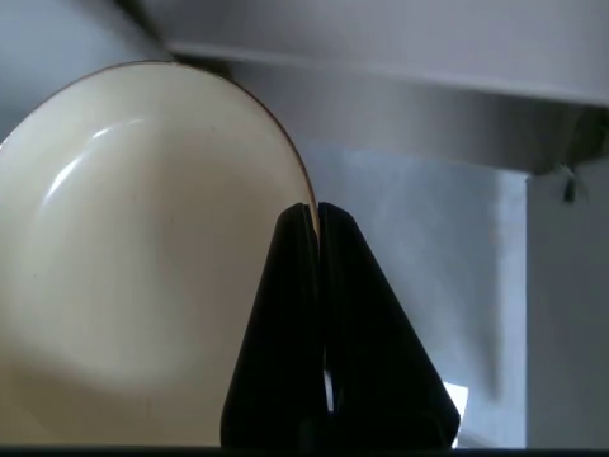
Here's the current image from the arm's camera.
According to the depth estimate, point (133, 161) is 19.3 cm from the camera.
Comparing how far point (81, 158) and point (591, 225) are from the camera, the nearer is point (81, 158).
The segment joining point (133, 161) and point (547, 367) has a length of 56.4 cm.
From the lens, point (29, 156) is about 18.5 cm away.
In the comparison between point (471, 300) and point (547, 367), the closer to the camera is point (547, 367).
